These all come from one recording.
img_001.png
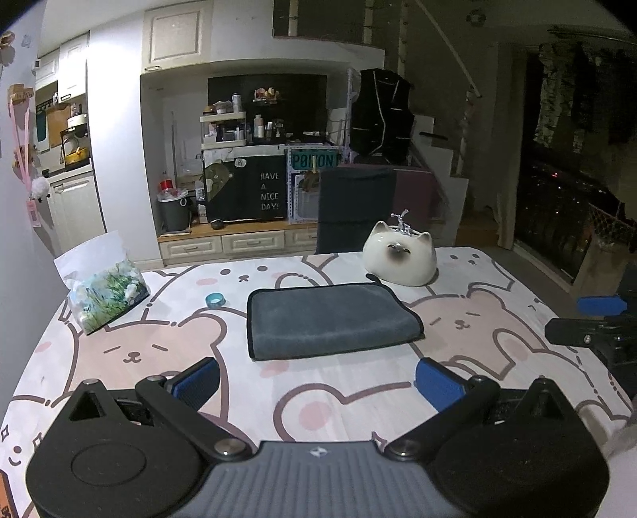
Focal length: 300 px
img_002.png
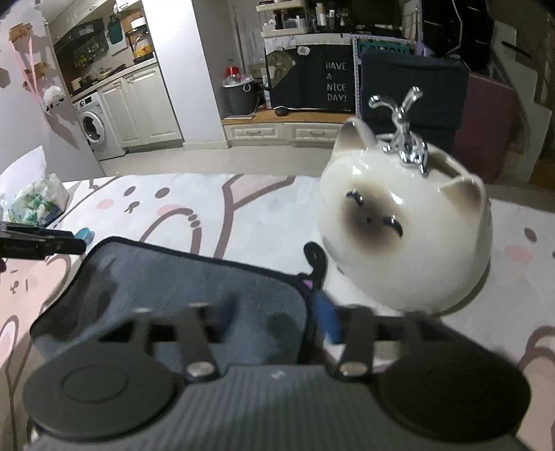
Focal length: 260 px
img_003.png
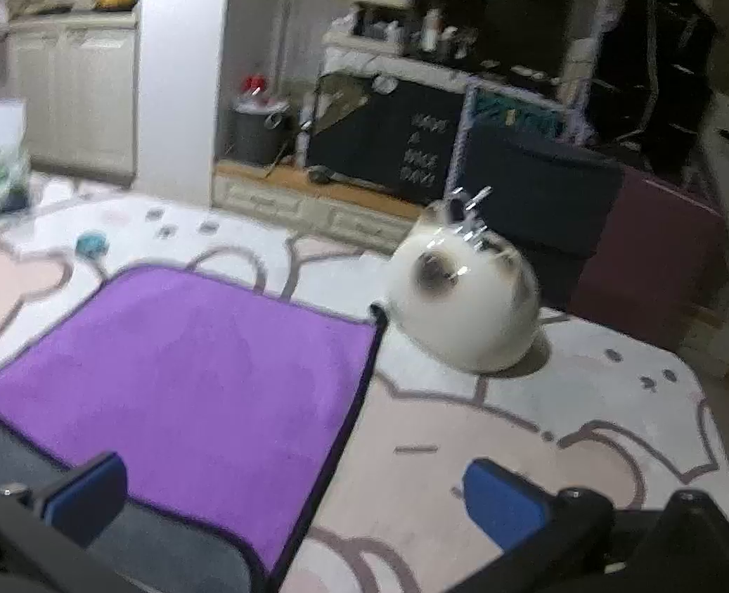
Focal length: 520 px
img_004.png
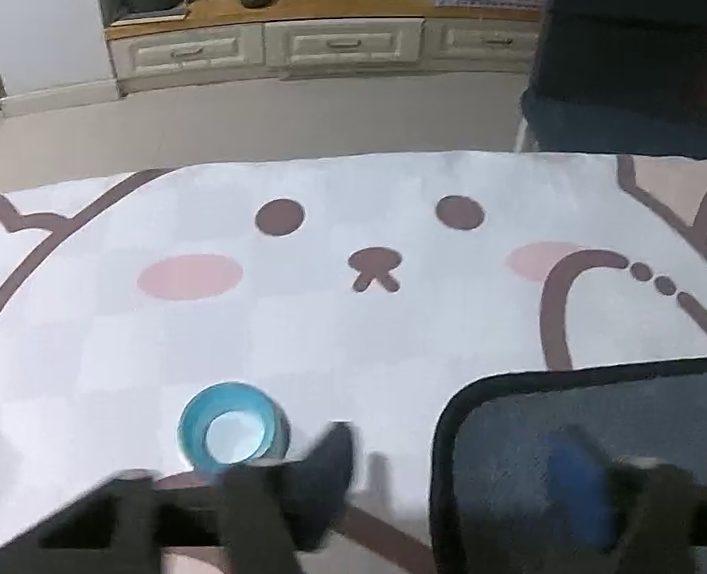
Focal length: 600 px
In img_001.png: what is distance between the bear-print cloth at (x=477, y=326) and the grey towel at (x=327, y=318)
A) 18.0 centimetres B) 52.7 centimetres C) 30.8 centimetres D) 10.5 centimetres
C
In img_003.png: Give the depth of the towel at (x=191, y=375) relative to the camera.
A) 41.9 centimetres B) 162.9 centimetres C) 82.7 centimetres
A
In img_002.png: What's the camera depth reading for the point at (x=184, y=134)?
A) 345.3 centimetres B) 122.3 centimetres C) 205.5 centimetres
C
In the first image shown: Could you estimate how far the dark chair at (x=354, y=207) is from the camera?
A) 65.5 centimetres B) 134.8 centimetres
B
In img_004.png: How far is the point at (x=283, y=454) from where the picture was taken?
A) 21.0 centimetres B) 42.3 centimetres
A
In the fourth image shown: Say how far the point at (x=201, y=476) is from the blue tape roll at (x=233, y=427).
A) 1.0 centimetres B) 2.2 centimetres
B
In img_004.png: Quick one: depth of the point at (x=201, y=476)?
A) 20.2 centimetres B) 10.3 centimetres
A
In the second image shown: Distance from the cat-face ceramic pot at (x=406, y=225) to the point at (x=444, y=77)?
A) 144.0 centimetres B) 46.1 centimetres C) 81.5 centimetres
C
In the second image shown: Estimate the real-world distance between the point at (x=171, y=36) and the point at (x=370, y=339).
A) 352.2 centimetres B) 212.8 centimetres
B
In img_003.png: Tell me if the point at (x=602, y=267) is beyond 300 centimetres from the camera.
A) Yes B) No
B
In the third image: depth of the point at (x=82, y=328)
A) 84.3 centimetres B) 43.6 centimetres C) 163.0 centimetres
B
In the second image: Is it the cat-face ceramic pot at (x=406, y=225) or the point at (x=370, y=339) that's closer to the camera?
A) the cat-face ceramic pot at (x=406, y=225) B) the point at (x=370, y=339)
B
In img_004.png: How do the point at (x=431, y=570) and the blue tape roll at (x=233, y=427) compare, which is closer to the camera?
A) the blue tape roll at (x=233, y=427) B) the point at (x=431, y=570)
B
